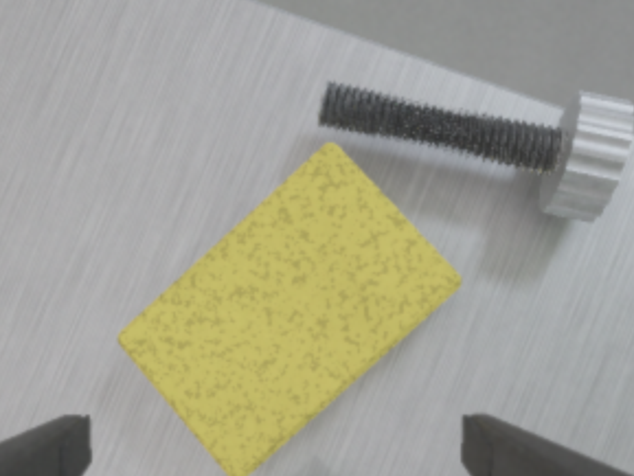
nearer the camera? the bolt @ (562, 152) or the surface at (123, 187)
Reply in plain English.
=> the bolt @ (562, 152)
dist the surface at (123, 187) to the bolt @ (562, 152) (centimeters)? Reply in plain English.
=> roughly 15.1 cm
Let me know the depth of the surface at (167, 411). Use centimeters. Reply in plain English.
=> Roughly 23.7 cm from the viewpoint.
How far is the surface at (167, 411) located from the sponge @ (288, 310) (centimeters)? Reply in plain English.
=> ~6.5 cm
Calculate the distance from the surface at (584, 235) to the surface at (582, 200). Use centimeters. Reply in plain English.
=> ~3.0 cm
The sponge @ (288, 310) — depth (centimeters)? Reply in plain English.
=> About 21.1 cm from the camera.
distance from camera to the surface at (584, 235) (centimeters)? Reply in plain English.
=> The surface at (584, 235) sits about 23.4 cm away.
